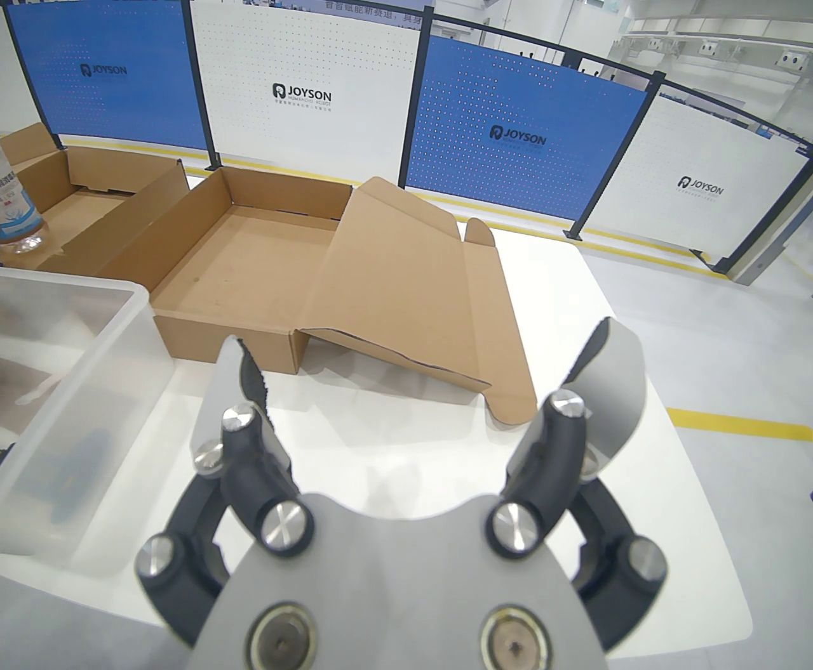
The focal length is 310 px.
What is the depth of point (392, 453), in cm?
27.7
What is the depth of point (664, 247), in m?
2.569
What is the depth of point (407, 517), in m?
0.244
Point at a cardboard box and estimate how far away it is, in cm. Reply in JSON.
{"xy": [255, 257], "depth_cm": 42.8}
